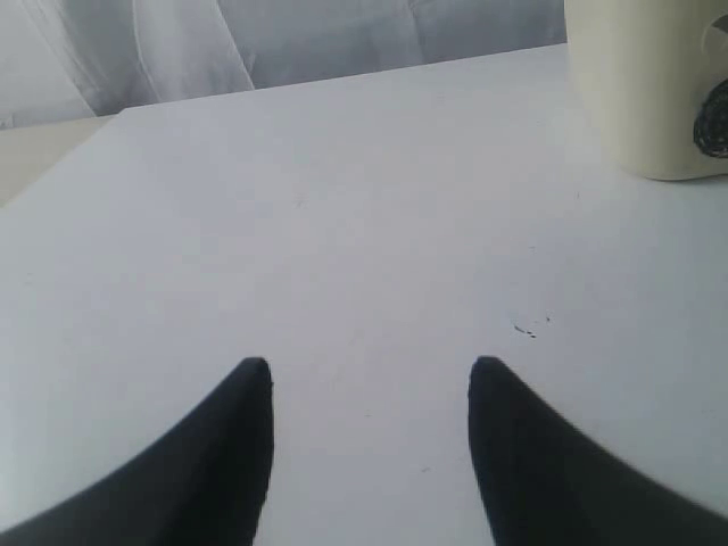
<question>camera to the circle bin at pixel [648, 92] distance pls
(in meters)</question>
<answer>0.356</answer>
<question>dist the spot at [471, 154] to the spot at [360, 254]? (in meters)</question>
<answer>0.162</answer>
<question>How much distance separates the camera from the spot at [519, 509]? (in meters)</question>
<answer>0.088</answer>
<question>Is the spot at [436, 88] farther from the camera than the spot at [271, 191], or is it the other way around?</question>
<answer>spot at [436, 88]</answer>
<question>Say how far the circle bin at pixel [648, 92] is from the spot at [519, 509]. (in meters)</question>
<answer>0.340</answer>
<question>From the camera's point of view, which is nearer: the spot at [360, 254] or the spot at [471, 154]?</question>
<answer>spot at [360, 254]</answer>
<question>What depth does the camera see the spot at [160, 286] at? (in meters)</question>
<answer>0.425</answer>
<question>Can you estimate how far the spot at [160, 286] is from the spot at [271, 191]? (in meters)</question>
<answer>0.142</answer>
